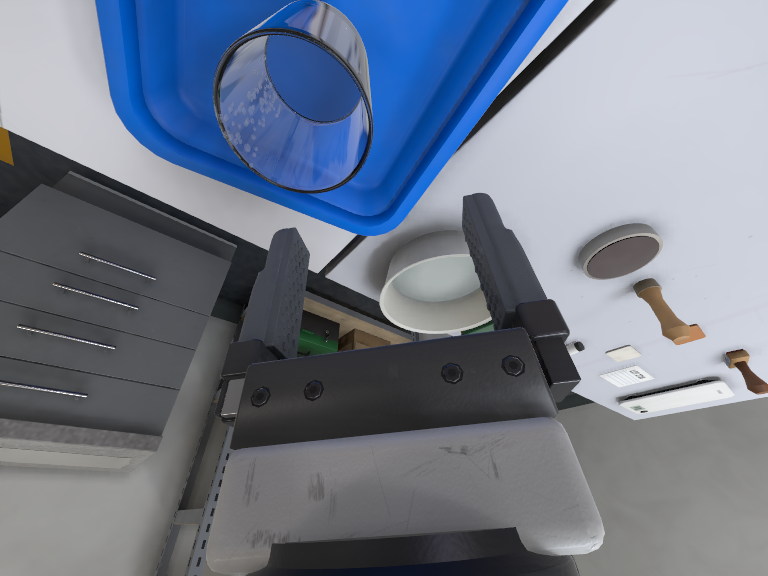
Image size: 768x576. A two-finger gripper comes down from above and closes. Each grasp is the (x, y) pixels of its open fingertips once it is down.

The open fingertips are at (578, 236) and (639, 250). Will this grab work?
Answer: No

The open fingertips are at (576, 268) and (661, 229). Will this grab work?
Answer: Yes

